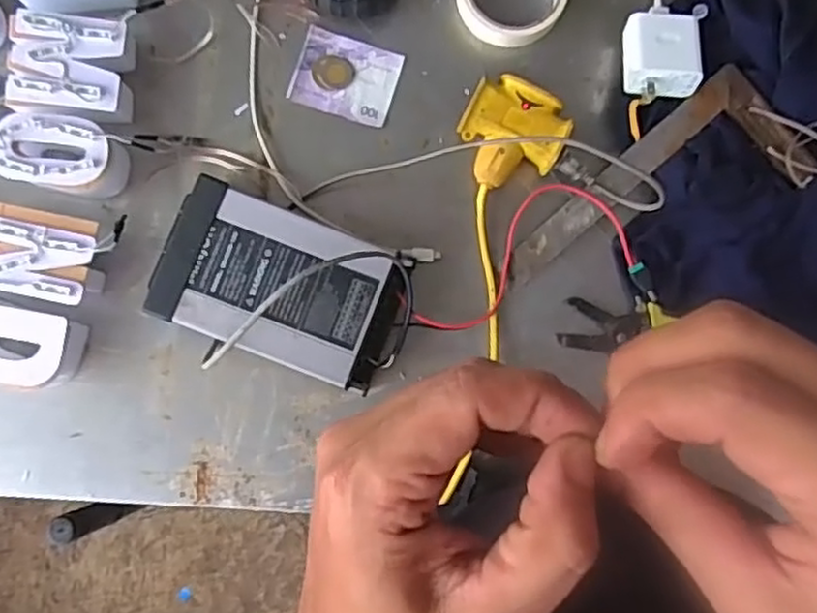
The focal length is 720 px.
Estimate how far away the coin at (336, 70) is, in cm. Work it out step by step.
Endpoints: (310, 71), (356, 71)
Physical size ≈ 3.8 cm
Size in pixels = 356 - 310 = 46 px
Depth = focal length · physical size / size in pixels = 720 · 3.8 / 46 = 59.5 cm
